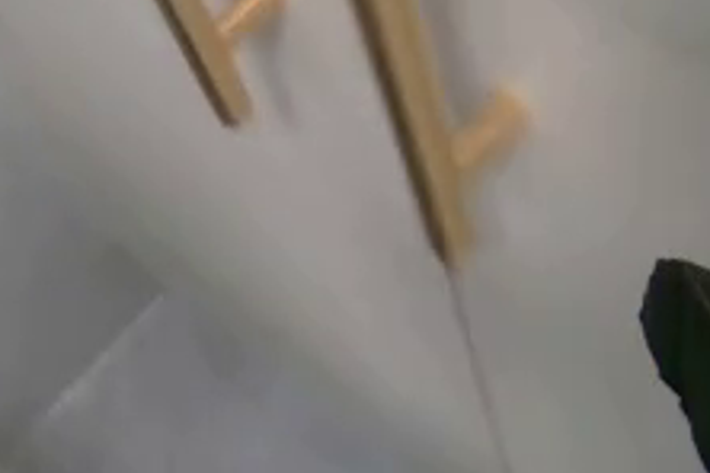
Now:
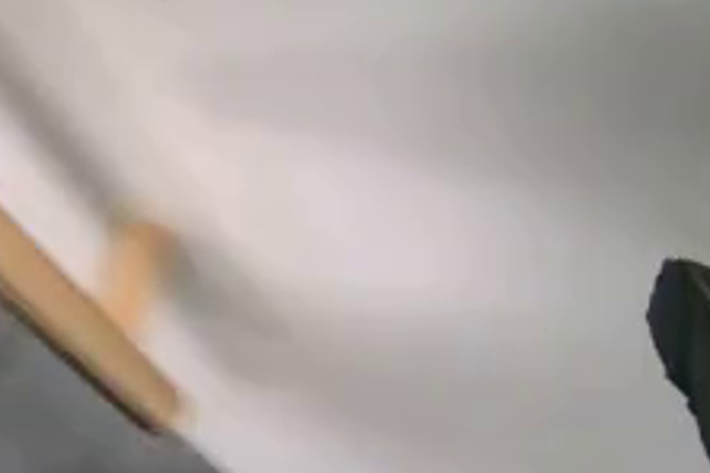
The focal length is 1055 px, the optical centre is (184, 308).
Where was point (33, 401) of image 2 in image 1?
out of view
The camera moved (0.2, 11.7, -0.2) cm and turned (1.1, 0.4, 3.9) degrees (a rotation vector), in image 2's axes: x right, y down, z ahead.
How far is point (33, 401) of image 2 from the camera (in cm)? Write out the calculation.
Match in image 1: out of view, so can't triangulate
Estimated depth ≈ 95.4 cm
